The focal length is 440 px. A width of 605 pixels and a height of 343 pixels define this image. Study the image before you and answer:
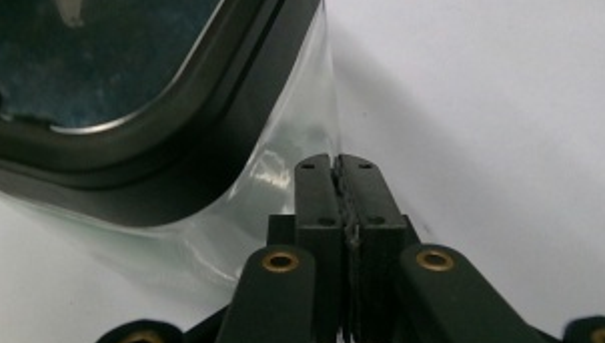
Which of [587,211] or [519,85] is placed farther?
[519,85]

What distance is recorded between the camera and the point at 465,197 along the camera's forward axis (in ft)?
0.456

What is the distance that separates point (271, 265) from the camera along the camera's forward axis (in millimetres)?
70

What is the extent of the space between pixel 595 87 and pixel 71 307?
19.2cm

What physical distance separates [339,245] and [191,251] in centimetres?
7.1

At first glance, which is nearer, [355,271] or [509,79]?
[355,271]

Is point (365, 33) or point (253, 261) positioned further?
point (365, 33)

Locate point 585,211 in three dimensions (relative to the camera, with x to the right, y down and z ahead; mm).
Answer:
(85, 12, 132)

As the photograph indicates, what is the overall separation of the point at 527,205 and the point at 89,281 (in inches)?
5.54

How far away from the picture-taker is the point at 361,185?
91 mm

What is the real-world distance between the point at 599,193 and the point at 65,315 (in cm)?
17.0

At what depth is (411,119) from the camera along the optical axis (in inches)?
6.13

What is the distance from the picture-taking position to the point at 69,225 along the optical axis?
0.498 feet

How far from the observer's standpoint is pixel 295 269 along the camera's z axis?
0.222 ft

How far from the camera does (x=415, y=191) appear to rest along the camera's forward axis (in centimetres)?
14.2

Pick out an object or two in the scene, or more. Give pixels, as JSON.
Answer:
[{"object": "shiny dark-rimmed lid", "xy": [101, 41]}]

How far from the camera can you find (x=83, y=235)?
14.9 cm

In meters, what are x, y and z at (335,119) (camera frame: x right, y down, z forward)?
(0.012, -0.019, 0.160)
